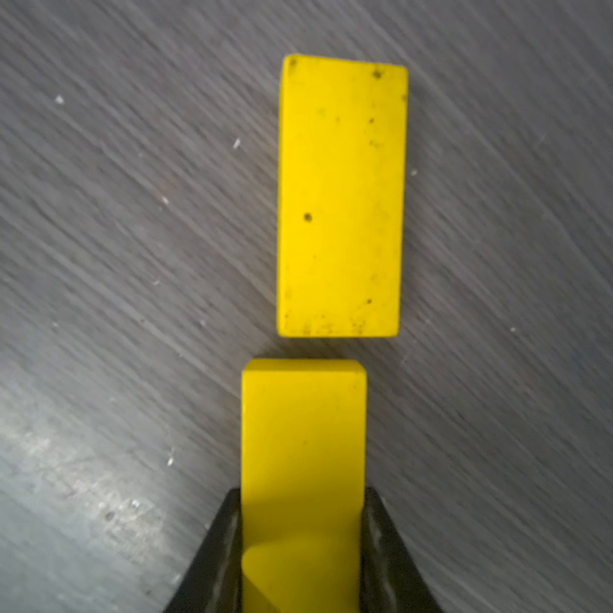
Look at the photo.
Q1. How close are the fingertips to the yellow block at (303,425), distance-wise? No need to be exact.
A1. Approximately 1 in.

